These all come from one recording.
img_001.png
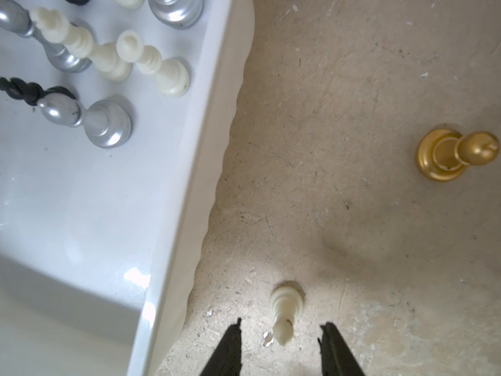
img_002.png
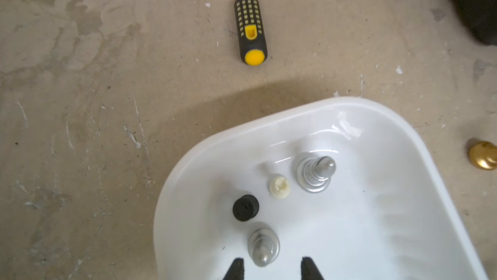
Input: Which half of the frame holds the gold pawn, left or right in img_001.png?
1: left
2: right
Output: 2
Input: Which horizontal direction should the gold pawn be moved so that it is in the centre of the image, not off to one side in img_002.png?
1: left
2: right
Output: 1
